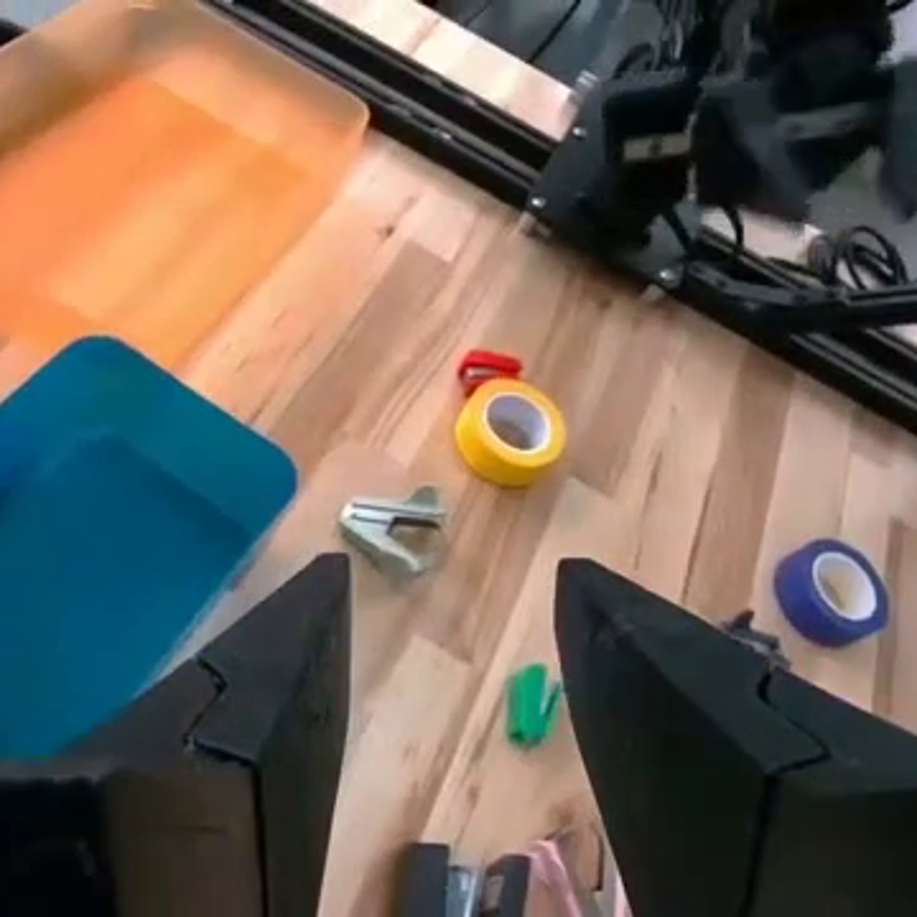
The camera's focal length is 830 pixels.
### Does the end effector need a leftward or rightward shift to align with the yellow tape roll? Answer in JSON.
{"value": "right"}

### Give me the depth of the yellow tape roll. Answer in centimeters. Answer in JSON.
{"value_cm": 50.0}

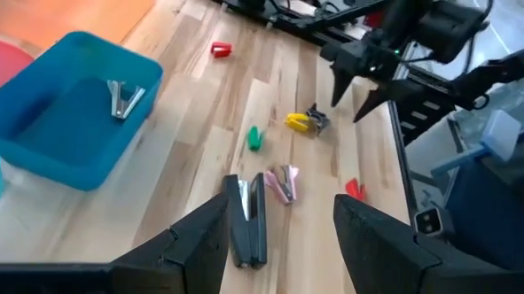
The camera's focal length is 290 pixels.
### Does the end effector need a leftward or rightward shift to align with the blue bin located at column 44, row 119? Answer in JSON.
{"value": "left"}

### Give me the depth of the blue bin located at column 44, row 119. Answer in centimeters. Answer in JSON.
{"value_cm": 36.1}

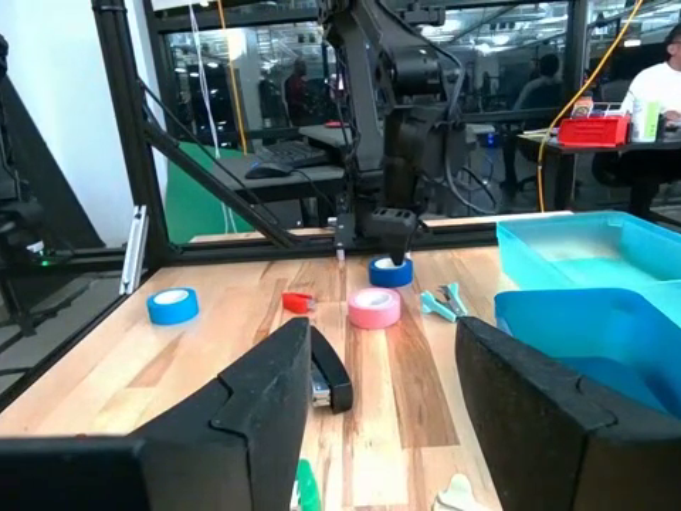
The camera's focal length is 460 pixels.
### Give me the depth of the pink roll. Answer in centimeters. Answer in JSON.
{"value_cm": 54.7}

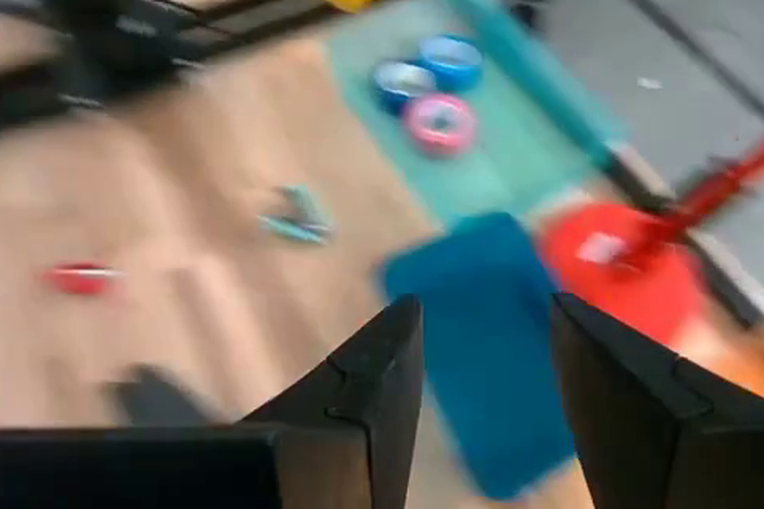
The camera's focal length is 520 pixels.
### Give me the depth of the pink roll. Answer in centimeters. Answer in JSON.
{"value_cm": 52.6}

